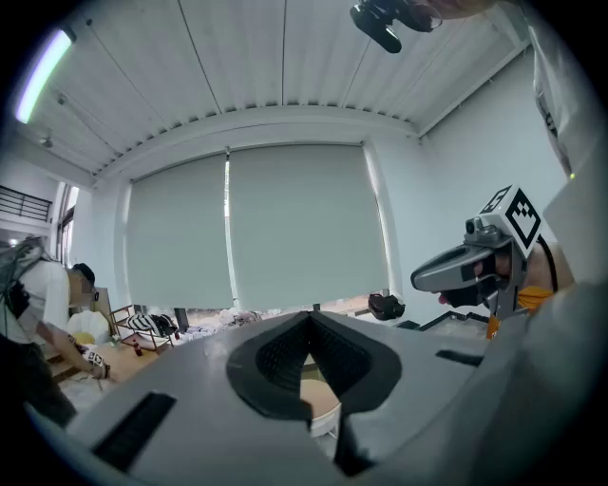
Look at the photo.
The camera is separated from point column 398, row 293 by 1.4 m.
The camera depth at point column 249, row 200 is 1.5 m.
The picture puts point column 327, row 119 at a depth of 1.4 m.
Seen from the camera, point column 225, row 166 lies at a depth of 1.5 m.
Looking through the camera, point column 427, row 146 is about 1.5 m away.
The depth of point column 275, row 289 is 1.5 m.
